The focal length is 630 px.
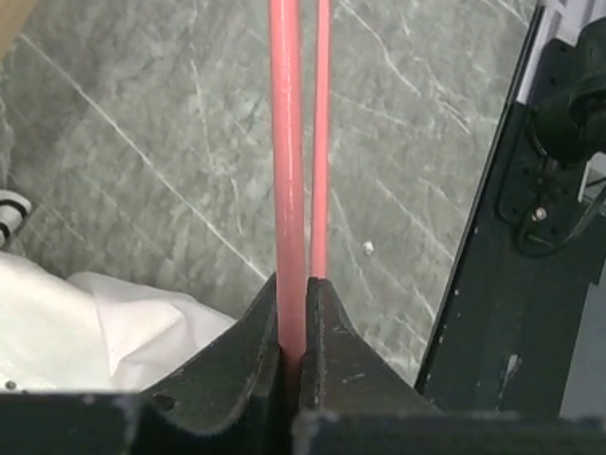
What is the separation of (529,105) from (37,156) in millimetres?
421

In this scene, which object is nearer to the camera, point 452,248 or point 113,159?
point 113,159

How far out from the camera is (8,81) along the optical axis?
1.571 feet

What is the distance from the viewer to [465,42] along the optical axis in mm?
580

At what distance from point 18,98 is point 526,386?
0.454 metres

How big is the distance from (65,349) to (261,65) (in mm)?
278

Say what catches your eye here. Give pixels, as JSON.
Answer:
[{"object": "pink hanger", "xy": [282, 68]}]

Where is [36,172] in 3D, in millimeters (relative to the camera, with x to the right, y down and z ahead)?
(-195, -40, 466)

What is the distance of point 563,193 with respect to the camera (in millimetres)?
541

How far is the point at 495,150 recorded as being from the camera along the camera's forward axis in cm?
56.3

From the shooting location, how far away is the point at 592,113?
0.448m

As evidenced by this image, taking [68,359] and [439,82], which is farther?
[439,82]

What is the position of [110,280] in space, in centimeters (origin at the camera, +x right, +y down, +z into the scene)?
(-12.8, 3.5, 42.4)

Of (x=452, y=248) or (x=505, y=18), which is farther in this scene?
(x=505, y=18)

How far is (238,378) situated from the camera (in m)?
0.086

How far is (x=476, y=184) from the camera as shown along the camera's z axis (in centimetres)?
54.4

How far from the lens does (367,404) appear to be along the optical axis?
0.077 meters

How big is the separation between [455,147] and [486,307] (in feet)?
0.468
